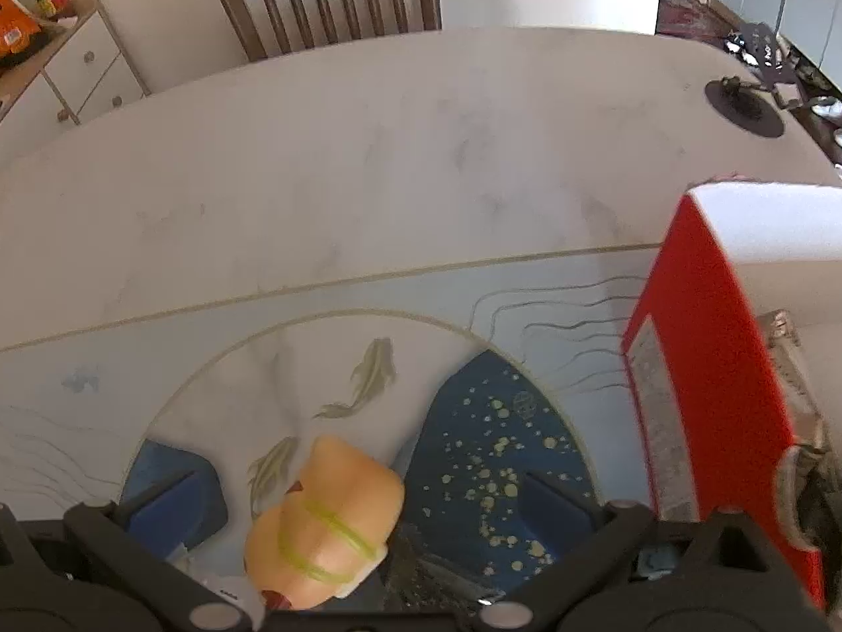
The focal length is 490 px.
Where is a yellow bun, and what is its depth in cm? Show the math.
Pixel: (305, 548)
Opposite edges: (283, 499), (371, 564)
Apparent span = √((371 − 283)² + (564 − 499)²) = 109 px
True span ≈ 4.1 cm
Distance from the camera = focal length × true span ÷ apparent span = 490 × 4.1 ÷ 109 = 18.4 cm
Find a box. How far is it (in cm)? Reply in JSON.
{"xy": [746, 249], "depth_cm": 15.0}
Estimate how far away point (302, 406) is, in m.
0.244
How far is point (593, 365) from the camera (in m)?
0.223
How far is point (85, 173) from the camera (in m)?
0.403
